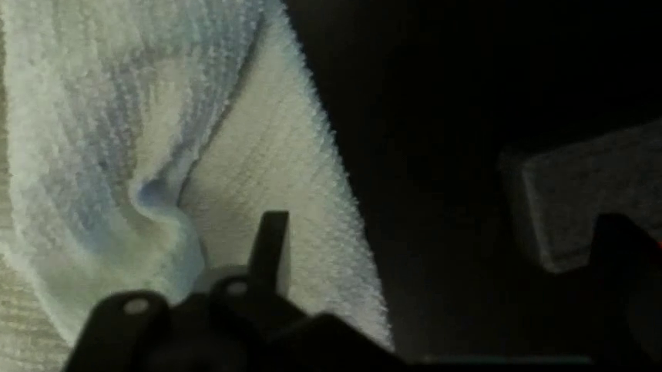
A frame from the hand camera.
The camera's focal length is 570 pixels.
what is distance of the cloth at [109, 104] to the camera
0.178 m

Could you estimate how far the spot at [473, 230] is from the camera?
0.241 m

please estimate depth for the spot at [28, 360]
0.206 m

